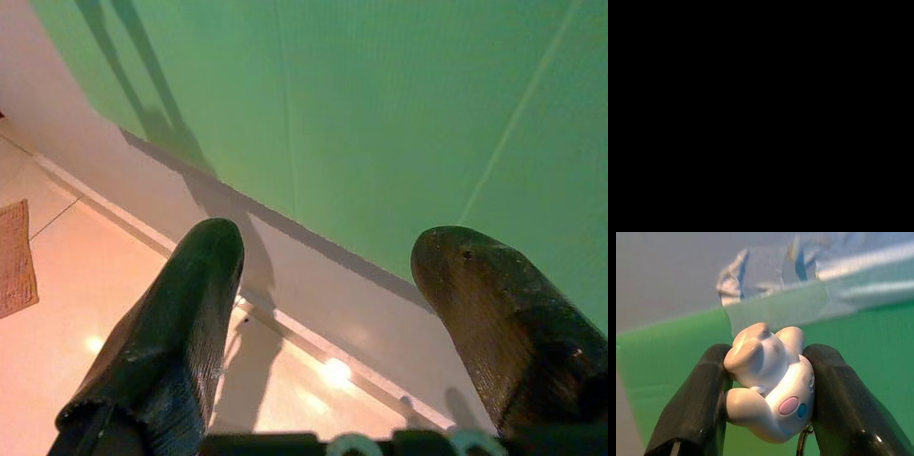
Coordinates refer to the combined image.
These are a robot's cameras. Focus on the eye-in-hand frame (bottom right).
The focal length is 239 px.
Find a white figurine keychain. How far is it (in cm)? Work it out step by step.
Location: (768, 390)
Edge pixels: (767, 325), (772, 442)
Span in pixels = sqrt((772 - 767)**2 + (442 - 325)**2) = 117 px
Physical span ~ 3.8 cm
Distance = focal length * physical span / span in pixels = 239 * 3.8 / 117 = 7.8 cm
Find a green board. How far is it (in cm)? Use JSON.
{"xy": [664, 364], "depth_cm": 15.5}
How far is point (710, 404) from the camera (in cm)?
6.5
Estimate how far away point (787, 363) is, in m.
0.080
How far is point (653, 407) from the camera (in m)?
0.163
